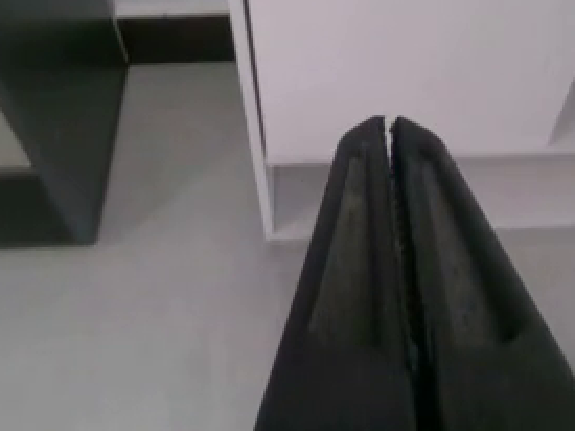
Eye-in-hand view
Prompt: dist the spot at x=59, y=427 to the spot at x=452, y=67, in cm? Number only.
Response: 45.5

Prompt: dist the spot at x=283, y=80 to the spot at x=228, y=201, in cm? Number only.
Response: 25.5

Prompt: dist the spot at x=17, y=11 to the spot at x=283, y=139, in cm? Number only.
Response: 23.2

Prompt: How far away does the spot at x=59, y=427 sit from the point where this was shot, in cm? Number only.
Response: 62.4

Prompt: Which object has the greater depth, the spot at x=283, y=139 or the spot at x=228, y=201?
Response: spot at x=228, y=201

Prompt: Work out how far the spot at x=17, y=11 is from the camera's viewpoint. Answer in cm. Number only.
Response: 53.9

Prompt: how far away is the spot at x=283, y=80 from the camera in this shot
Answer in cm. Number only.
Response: 50.6

